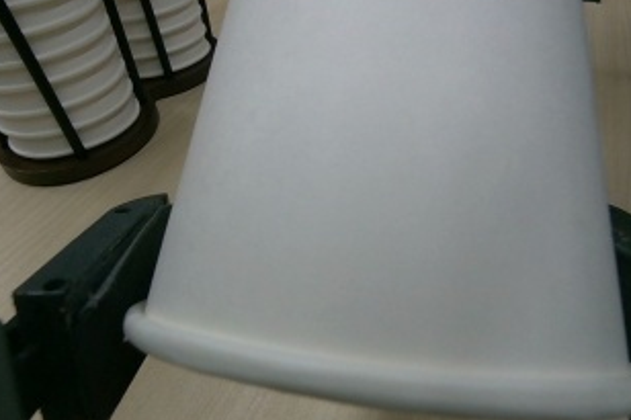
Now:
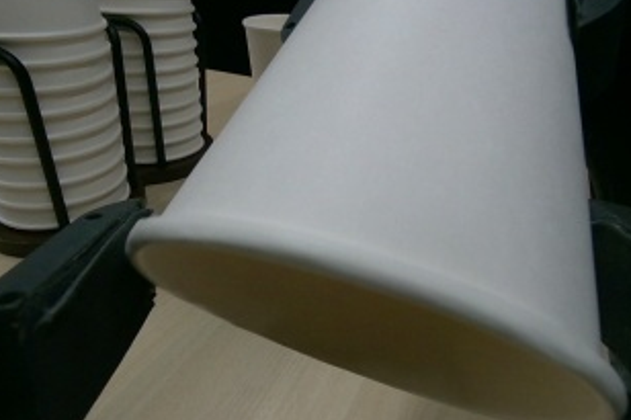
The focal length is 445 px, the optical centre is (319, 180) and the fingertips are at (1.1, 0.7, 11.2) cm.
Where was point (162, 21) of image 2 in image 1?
out of view
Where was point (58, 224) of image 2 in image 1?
[73, 150]
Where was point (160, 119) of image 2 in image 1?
[158, 26]
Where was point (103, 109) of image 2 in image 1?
[90, 19]
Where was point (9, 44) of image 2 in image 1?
out of view
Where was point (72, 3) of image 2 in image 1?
out of view
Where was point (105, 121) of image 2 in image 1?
[96, 33]
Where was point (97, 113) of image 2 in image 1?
[84, 25]
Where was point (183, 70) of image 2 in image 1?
out of view
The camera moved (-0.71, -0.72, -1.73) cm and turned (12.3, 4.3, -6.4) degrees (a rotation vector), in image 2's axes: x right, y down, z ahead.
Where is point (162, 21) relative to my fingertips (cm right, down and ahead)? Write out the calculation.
Same point in image 1: out of view, so can't triangulate
Estimated depth ≈ 29.5 cm
Right of the camera = (x - centre x) × depth / focal length = (162 - 319) × 29.5 / 445 = -10.4 cm
Down from the camera = (y - centre y) × depth / focal length = (21 - 180) × 29.5 / 445 = -10.5 cm
From the fingertips = (right, down, depth) - fingertips = (-10.4, -10.5, 29.5) - (1.1, 0.7, 11.2) = (-11.5, -11.2, 18.3) cm
Between the fingers? no
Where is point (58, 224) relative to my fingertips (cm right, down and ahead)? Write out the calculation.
Same point in image 1: (73, 150)
Lens distortion: small
Corrected for the turn = (73, 150) rotated by (-12.3, -4.3, 6.4) degrees = (27, 216)
Shift in x = 27 - 58 = -31 px
Pixels from centre = 27 - 319 = -292 px
Depth = (focal length × move right - pixels from centre × move ahead) / shift = (445 × (-0.71) - (-292) × (-1.73)) / (-31) = (-315.95 - 505.16) / (-31) = -821.11 / (-31) = 26.5 cm
Right of the camera ≈ -15.7 cm
Down from the camera ≈ 2.6 cm
From the fingertips = (right, down, depth) - fingertips = (-15.7, 2.6, 26.5) - (1.1, 0.7, 11.2) = (-16.8, 1.9, 15.3) cm
Between the fingers? no
